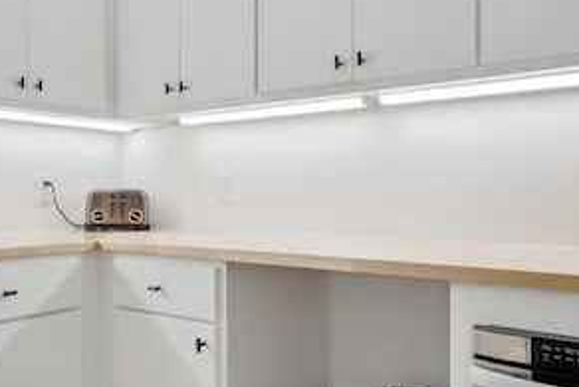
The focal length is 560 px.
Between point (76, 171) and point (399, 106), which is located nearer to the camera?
point (399, 106)

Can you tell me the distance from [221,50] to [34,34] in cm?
71

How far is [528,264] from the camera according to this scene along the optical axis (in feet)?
4.00

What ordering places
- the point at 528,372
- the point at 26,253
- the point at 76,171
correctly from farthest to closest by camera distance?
the point at 76,171 → the point at 26,253 → the point at 528,372

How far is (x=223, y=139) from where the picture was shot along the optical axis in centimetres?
233

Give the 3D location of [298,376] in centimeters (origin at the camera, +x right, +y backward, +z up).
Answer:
(2, -189, -61)

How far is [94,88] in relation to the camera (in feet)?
7.38

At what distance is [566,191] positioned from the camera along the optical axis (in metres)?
1.67

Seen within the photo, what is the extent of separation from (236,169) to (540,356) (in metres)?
1.42

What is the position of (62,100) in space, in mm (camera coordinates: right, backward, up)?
(-892, -2133, 363)

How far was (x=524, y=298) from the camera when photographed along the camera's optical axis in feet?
3.74

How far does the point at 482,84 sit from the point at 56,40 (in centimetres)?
154

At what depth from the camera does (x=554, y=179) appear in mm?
1691

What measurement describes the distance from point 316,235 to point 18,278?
1012 mm

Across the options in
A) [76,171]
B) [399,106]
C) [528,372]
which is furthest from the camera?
[76,171]

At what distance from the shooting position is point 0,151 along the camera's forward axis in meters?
2.18

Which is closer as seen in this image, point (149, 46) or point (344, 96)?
point (344, 96)

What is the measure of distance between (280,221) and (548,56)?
1.07 meters

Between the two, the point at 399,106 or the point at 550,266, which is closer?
the point at 550,266

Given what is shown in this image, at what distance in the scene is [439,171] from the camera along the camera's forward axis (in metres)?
1.87

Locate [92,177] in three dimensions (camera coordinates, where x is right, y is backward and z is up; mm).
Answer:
(-915, -2522, 73)

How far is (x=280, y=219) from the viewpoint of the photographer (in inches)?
85.7

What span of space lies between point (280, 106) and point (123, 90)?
73 cm
